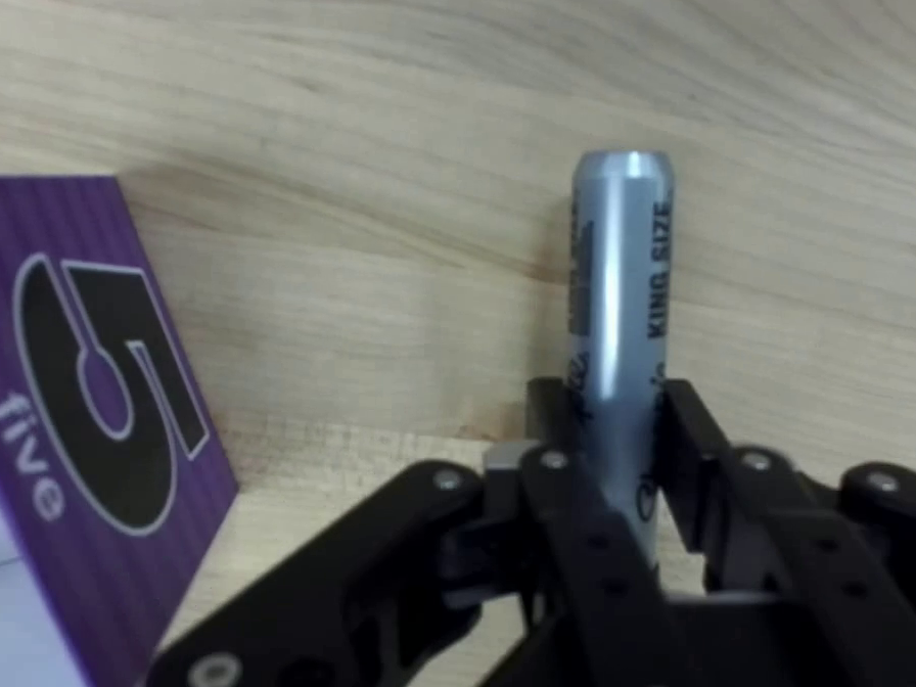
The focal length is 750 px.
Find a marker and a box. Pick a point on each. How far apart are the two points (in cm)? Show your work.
Marker: at (622, 260), depth ≈ 14.9 cm
Box: at (115, 393), depth ≈ 13.4 cm
Difference in the image plane ≈ 9.7 cm
Depth difference = 14.9 - 13.4 = 1.5 cm
Distance = sqrt(difference in the image plane^2 + depth difference^2) = sqrt(9.7^2 + 1.5^2) = 9.8 cm
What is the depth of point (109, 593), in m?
0.113
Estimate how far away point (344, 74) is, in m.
0.164
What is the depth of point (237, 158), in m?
0.167
